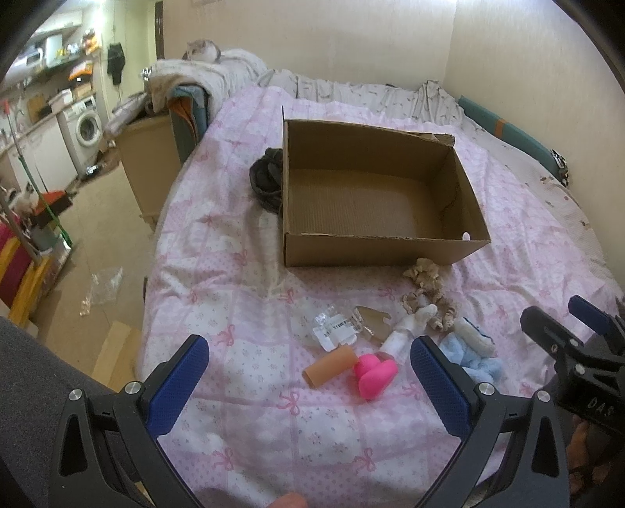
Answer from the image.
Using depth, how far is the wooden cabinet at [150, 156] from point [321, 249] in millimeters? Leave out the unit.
836
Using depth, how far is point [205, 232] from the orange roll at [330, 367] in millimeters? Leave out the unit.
260
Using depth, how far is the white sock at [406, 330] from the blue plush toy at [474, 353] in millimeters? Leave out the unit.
94
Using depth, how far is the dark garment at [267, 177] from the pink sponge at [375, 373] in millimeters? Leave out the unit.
349
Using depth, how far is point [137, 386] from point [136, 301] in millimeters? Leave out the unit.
998
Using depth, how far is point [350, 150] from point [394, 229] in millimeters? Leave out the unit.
146
